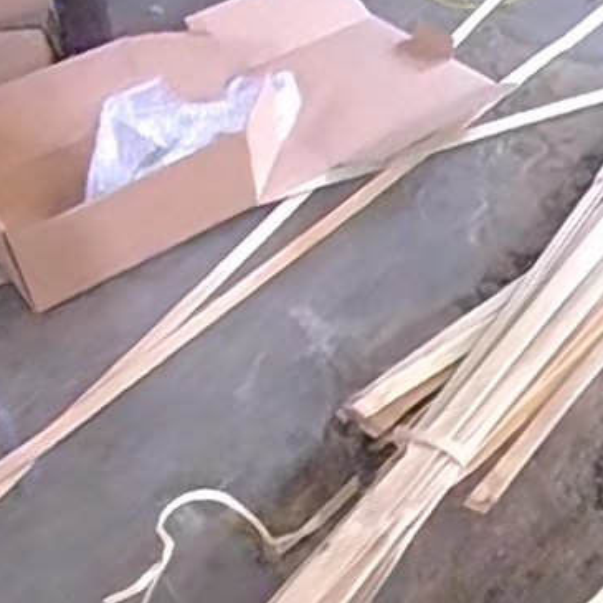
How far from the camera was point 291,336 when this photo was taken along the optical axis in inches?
36.41

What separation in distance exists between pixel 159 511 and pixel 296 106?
56.3 cm

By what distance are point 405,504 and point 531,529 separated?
4.77 inches

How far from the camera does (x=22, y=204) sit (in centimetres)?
110.5

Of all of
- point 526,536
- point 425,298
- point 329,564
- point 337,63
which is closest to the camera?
point 329,564

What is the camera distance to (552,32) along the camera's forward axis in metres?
1.24

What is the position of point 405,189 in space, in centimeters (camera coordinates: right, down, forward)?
(11.2, -12.1, 104.6)

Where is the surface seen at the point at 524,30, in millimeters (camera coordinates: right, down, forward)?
(291, -354, 1247)

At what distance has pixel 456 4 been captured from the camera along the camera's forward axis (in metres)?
1.31

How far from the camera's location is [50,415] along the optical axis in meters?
0.88

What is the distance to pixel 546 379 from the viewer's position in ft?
2.61

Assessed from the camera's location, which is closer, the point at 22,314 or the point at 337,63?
the point at 22,314

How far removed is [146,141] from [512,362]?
21.79 inches

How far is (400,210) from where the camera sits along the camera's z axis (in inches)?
40.10

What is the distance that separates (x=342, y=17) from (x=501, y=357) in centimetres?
64.7

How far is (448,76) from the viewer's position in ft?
3.91

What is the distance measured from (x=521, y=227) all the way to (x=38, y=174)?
1.761 feet

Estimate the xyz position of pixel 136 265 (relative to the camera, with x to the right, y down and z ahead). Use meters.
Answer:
(-0.166, -0.037, 1.004)

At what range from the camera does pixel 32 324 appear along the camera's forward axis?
0.96 metres

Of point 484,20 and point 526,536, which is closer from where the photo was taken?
point 526,536

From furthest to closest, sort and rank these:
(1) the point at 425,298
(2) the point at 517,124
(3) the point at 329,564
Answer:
(2) the point at 517,124 > (1) the point at 425,298 > (3) the point at 329,564

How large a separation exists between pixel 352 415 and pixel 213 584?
0.17m

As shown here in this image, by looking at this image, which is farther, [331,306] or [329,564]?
[331,306]
